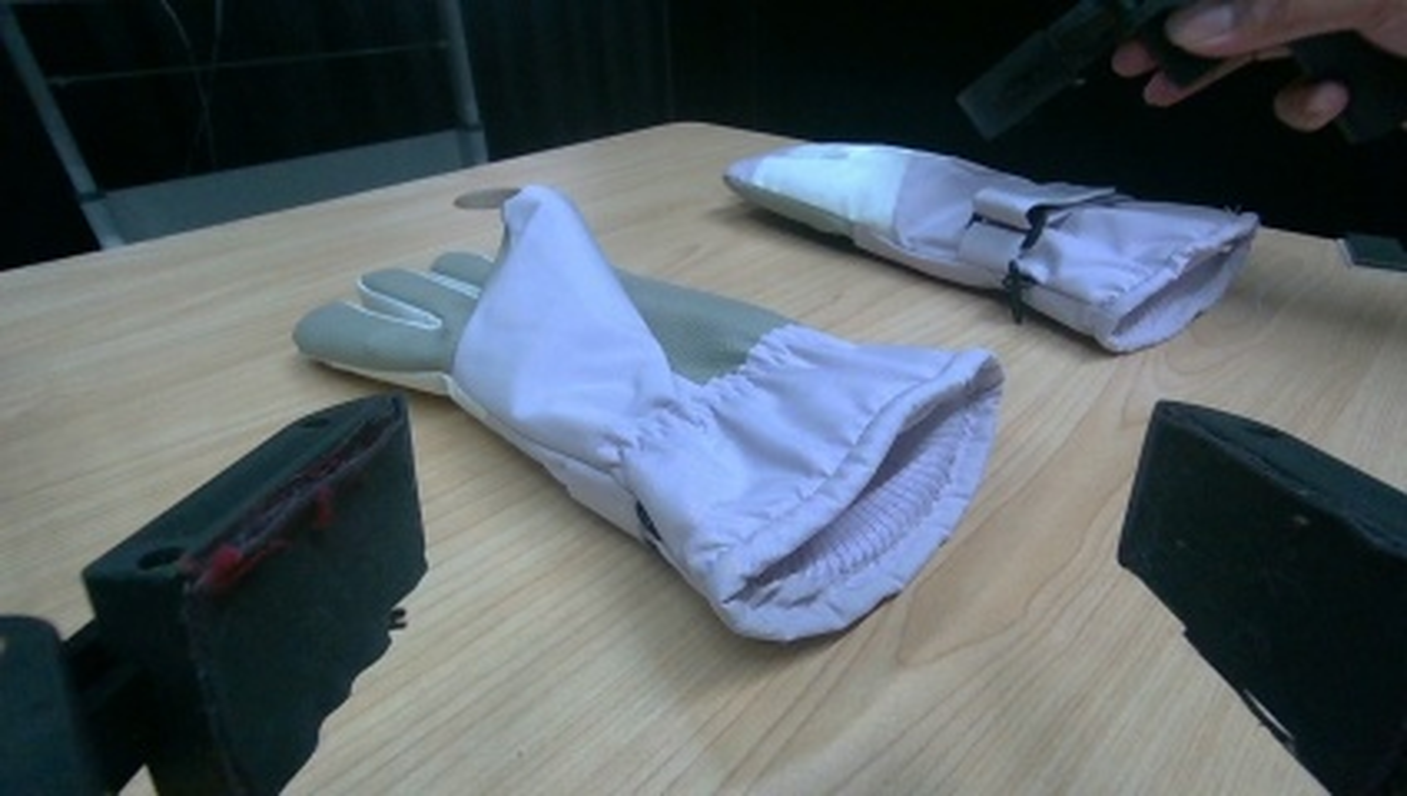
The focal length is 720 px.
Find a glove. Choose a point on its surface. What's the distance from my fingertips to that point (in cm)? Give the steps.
Where the fingertips would meet: pixel (765, 446), depth ≈ 11.4 cm
Glove: pixel (1119, 263), depth ≈ 27.0 cm
Ahead = object depth − fingertip depth = 27.0 − 11.4 = 15.6 cm
Right of the fingertips ≈ 14.7 cm
Down from the fingertips ≈ -5.8 cm
Straight-line distance = √(ahead² + right² + down²) = √(15.6² + 14.7² + (-5.8)²) = 22.2 cm
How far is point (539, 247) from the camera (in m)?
0.240
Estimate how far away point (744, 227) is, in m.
0.404
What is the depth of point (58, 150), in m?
1.245
